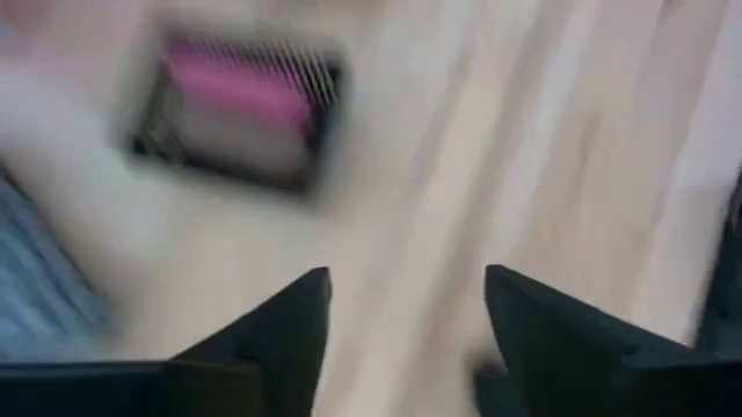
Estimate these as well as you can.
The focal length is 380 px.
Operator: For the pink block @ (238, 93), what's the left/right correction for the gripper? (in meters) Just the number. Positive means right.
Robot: -0.118
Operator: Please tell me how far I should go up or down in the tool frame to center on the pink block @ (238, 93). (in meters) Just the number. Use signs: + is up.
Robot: 0.043
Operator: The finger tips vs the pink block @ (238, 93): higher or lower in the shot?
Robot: lower
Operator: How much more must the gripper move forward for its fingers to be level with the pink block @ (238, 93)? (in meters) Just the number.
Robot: 0.211
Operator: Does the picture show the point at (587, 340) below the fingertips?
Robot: yes
